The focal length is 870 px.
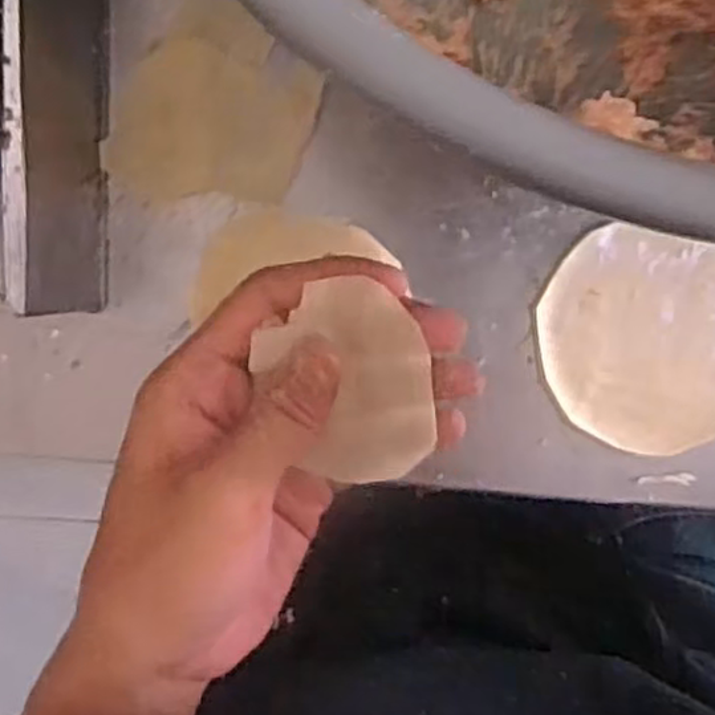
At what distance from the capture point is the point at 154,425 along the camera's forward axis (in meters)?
0.27

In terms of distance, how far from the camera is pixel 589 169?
17.1 centimetres

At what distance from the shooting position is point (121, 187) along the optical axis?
0.34m

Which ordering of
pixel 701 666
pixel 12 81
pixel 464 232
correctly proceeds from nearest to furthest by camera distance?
pixel 12 81
pixel 464 232
pixel 701 666

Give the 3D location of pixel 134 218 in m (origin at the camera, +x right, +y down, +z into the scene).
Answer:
(-0.087, -0.054, 0.340)

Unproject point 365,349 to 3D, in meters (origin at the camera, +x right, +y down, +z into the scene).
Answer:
(0.002, -0.002, 0.277)

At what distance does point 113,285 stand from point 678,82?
0.22 meters

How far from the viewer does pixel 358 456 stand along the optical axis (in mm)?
293

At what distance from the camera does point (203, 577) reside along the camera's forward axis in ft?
0.85

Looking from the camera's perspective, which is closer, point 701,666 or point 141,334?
point 141,334

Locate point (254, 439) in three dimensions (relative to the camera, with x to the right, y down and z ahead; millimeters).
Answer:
(-31, 25, 262)

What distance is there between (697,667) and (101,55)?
1.287 ft

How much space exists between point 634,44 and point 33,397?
0.27 m

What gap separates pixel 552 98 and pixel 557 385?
0.349ft

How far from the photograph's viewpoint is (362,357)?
278 mm

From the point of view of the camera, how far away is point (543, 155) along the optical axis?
0.17 m

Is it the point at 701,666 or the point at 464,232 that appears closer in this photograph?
the point at 464,232

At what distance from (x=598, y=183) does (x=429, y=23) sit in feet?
0.56

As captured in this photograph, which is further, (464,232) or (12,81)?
(464,232)

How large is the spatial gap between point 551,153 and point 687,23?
0.14 metres

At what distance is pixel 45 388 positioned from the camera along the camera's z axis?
350mm

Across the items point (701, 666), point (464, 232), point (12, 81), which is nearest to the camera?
point (12, 81)

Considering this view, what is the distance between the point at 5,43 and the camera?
0.26m
